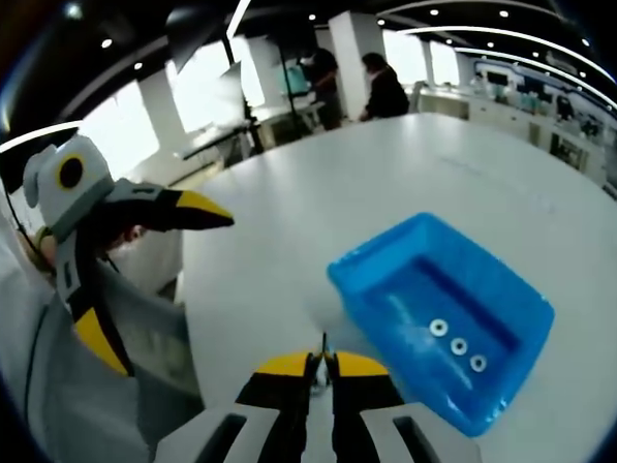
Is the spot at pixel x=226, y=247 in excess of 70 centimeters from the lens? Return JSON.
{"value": false}
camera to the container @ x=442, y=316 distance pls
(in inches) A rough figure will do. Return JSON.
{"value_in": 6}
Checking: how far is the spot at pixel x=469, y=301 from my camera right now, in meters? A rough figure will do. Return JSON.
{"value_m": 0.16}
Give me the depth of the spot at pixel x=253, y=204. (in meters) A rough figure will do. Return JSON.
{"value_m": 0.41}
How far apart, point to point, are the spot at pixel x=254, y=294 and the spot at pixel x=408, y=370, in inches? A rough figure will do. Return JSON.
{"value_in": 7}
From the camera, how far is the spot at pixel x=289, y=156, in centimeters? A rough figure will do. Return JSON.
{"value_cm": 60}
